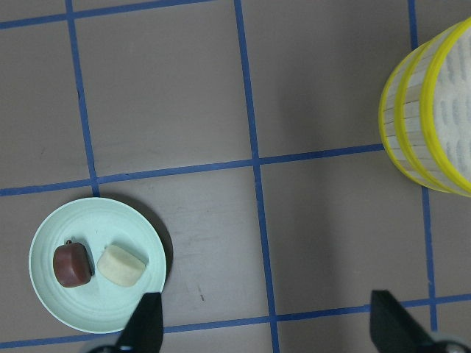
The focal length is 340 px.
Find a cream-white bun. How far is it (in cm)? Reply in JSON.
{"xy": [123, 265], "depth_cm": 47.4}
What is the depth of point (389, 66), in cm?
48.5
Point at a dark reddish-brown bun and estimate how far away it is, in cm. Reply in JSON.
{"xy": [72, 265], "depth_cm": 47.5}
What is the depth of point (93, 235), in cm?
51.0
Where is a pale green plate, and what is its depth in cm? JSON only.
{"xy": [74, 312], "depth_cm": 51.0}
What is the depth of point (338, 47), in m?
0.485
